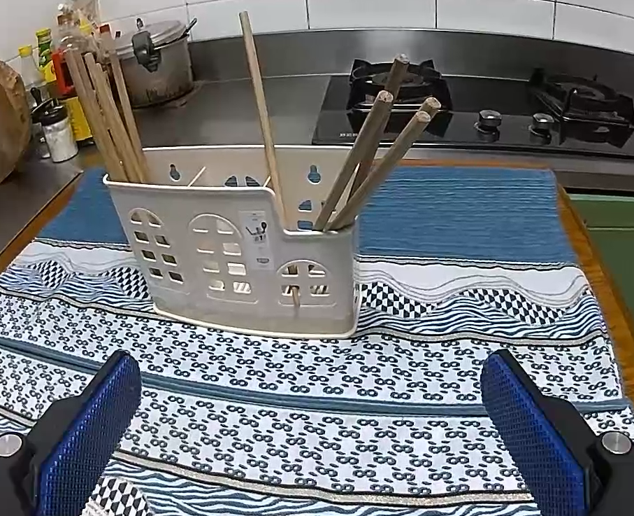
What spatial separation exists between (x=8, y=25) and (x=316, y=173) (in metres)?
0.928

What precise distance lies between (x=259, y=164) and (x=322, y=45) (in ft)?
2.660

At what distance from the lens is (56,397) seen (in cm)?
31.2

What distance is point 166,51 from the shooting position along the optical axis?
871 millimetres

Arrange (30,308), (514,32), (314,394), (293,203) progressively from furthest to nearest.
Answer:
(514,32) > (30,308) > (293,203) > (314,394)

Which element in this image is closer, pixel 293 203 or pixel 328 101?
pixel 293 203

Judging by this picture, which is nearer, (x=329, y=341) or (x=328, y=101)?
(x=329, y=341)

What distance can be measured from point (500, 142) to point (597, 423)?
544 mm

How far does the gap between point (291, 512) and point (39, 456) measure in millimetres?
222

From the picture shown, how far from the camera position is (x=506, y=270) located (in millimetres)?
395

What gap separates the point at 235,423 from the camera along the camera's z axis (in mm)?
298

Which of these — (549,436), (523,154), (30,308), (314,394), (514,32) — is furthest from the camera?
(514,32)

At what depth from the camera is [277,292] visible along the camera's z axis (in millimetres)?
328

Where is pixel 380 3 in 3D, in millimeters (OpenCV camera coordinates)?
(162, -625, 927)

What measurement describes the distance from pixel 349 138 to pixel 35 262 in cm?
52.4

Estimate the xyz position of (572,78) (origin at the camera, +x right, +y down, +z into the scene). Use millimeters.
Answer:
(614, -418, 830)

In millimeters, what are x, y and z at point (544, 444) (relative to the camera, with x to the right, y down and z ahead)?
(46, 38, 72)

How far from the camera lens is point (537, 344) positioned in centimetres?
32.1

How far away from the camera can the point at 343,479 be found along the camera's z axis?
25.9cm

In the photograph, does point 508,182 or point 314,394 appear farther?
point 508,182

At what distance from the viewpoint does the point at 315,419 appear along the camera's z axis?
0.974 ft

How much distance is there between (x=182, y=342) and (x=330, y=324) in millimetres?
130

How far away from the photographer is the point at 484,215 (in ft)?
1.496
